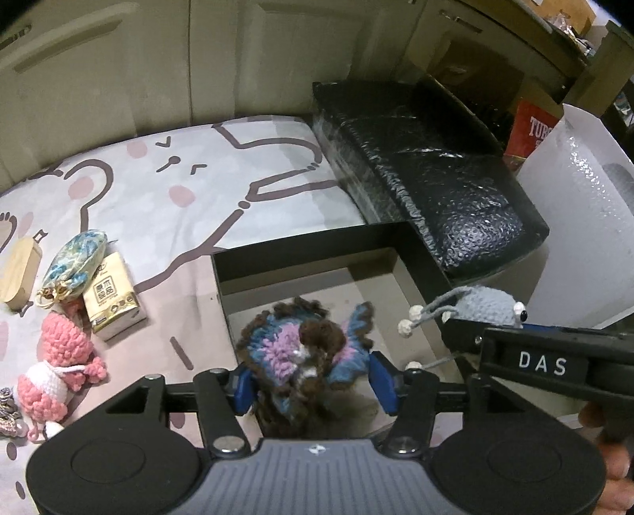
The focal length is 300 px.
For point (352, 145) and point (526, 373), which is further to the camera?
point (352, 145)

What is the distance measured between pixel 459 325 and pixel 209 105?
445mm

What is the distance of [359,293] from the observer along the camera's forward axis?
12.12 inches

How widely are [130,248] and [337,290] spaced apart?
232 mm

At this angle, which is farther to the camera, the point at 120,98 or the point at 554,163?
the point at 554,163

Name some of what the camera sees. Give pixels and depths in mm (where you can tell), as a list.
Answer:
- black box [309, 258]: 280 mm
- bunny-print mat [178, 166]: 346 mm
- pink toy [60, 365]

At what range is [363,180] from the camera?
338 millimetres

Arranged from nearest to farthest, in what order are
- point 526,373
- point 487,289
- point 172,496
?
point 172,496 → point 526,373 → point 487,289

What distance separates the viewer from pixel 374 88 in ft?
1.266

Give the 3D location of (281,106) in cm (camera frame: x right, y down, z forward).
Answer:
(-5.6, -30.2, 42.1)

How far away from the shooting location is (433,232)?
282mm

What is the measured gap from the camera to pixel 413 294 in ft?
1.004

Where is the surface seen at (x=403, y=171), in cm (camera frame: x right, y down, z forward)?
(10.1, -13.4, 30.8)

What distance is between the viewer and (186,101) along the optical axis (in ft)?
1.134

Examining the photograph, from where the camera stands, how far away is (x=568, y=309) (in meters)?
0.346

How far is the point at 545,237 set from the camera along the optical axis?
12.62 inches

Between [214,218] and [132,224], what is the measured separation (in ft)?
0.337

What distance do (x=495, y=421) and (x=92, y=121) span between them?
20.58 inches
